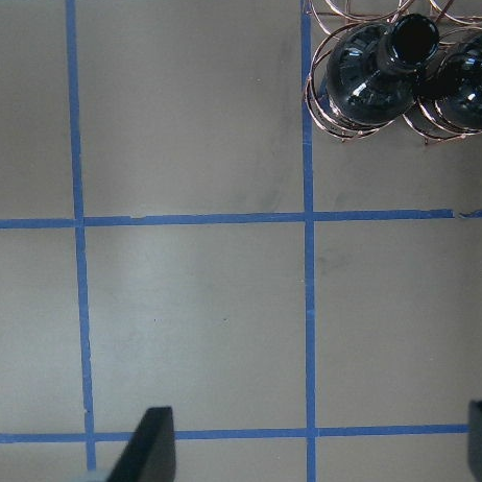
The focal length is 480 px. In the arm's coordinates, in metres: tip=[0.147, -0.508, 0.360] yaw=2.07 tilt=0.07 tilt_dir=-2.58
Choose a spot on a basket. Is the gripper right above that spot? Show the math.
Basket: pixel (328, 101)
Spot straight below the gripper: (296, 281)
Offset right in the image ≈ 0.025 m
Offset up in the image ≈ 0.159 m
Image right, in the arm's axes = (cos(yaw), sin(yaw)) = (cos(2.07), sin(2.07)) = (-0.479, 0.878)
Image up, in the arm's axes = (-sin(yaw), cos(yaw)) = (-0.878, -0.479)
Move = offset right × image right + offset up × image up = 0.025 × (-0.479, 0.878) + 0.159 × (-0.878, -0.479) = (-0.152, -0.054) m
Target = tip + move = (0.147, -0.508) + (-0.152, -0.054) = (-0.005, -0.562) m
Length of the move = √((-0.152)² + (-0.054)²) = 0.161 m
Lined up (within 0.02 m)? 0.161 ≥ 0.02, so no
